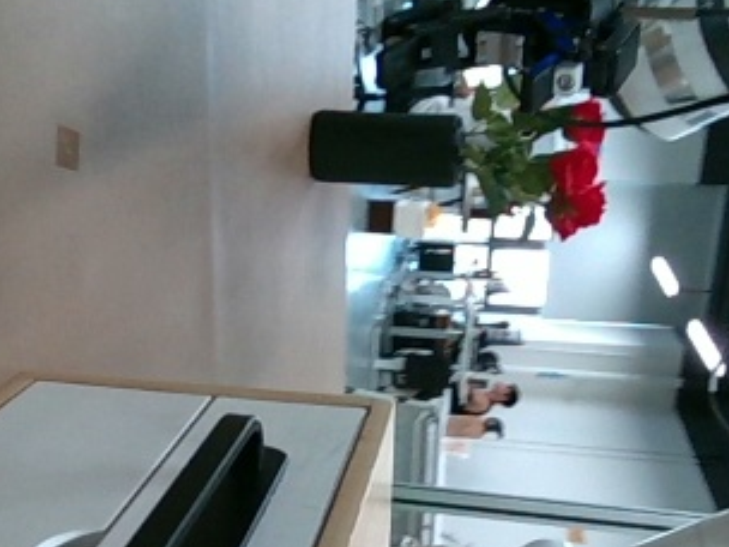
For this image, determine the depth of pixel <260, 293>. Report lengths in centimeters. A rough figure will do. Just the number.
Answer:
105
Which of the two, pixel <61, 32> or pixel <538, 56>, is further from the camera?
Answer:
pixel <538, 56>
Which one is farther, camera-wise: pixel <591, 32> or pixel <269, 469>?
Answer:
pixel <591, 32>
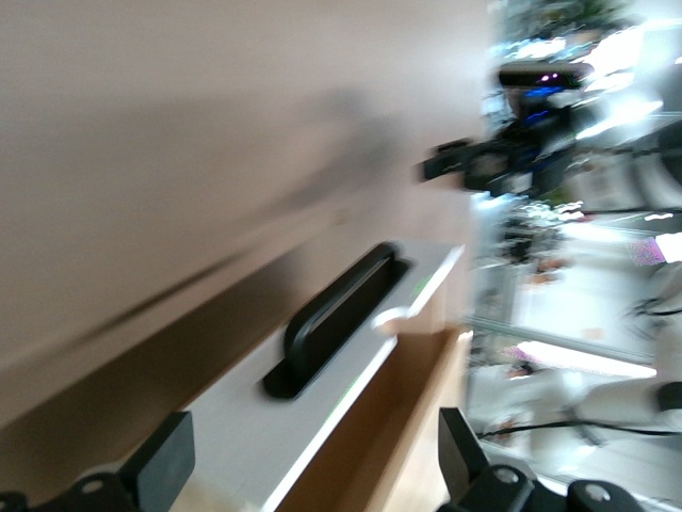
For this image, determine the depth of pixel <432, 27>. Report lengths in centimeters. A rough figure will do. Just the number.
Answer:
86
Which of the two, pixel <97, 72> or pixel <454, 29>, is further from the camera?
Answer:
pixel <454, 29>
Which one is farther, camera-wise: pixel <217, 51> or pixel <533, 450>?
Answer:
pixel <533, 450>
